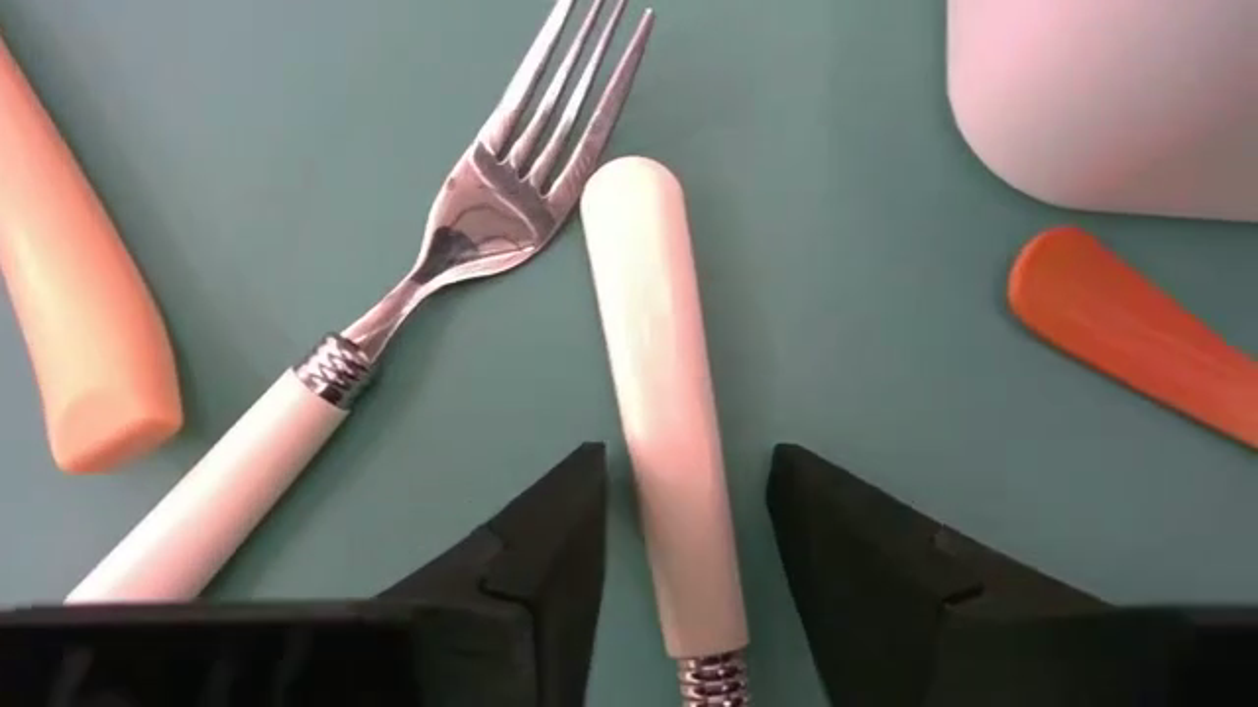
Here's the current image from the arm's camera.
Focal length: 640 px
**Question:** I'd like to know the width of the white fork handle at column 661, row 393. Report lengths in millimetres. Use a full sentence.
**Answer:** From the image, the width of the white fork handle at column 661, row 393 is estimated at 15 millimetres.

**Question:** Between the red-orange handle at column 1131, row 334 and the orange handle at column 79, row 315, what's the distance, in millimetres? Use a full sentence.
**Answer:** The direct distance between the red-orange handle at column 1131, row 334 and the orange handle at column 79, row 315 works out to 169 millimetres.

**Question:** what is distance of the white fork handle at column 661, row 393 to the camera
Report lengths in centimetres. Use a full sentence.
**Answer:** From the viewpoint of this photo, the white fork handle at column 661, row 393 is 9.7 centimetres away.

